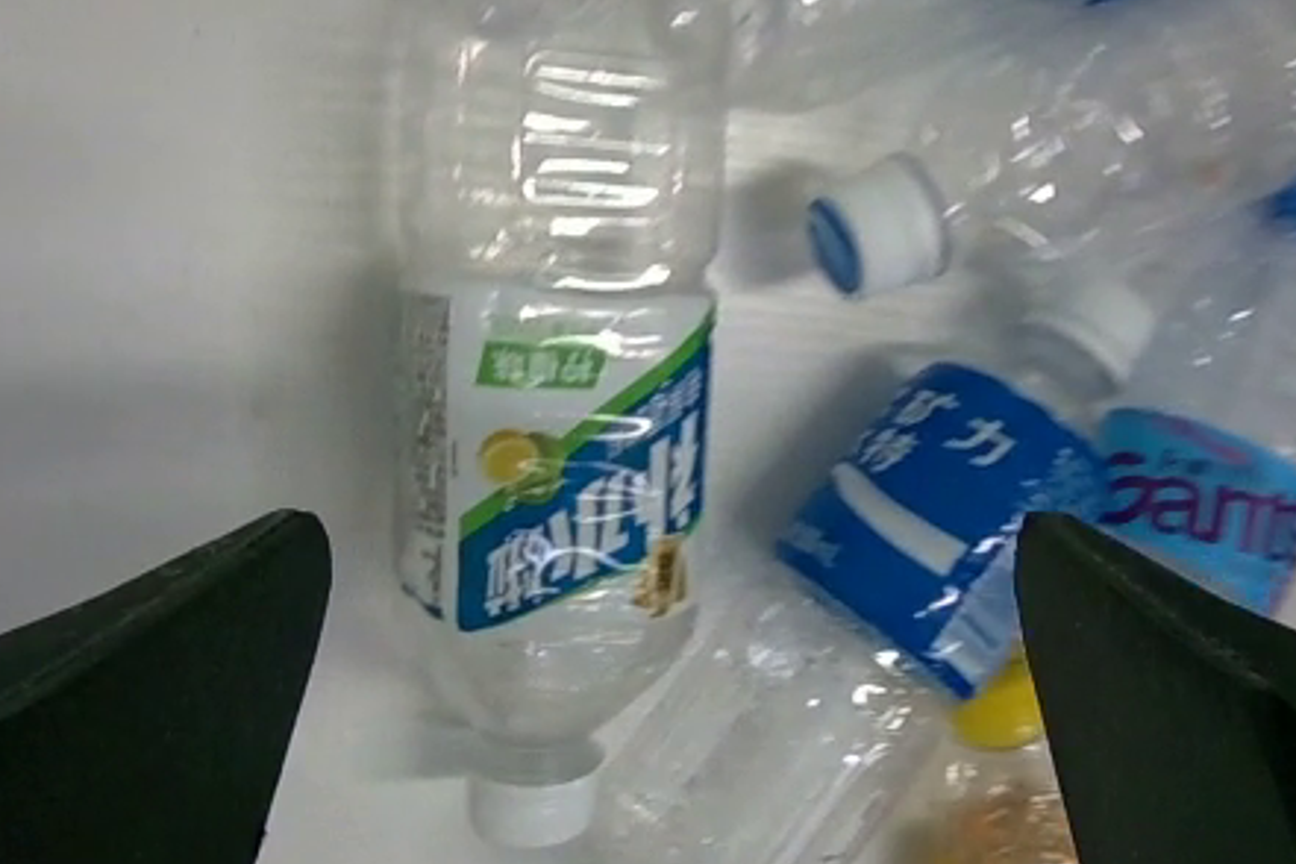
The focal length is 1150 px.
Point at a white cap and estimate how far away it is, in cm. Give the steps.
Position in the image: (877, 224)
Endpoints: (818, 263), (939, 203)
Span in the image = sqrt((939 - 818)^2 + (263 - 203)^2) = 135 px
Actual span: about 3.3 cm
Distance from the camera = focal length * actual span / span in the image = 1150 * 3.3 / 135 = 28.1 cm
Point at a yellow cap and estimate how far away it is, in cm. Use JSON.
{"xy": [1003, 718], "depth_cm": 31.6}
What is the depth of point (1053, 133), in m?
0.312
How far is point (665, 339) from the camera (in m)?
0.235
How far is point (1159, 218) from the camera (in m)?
0.347
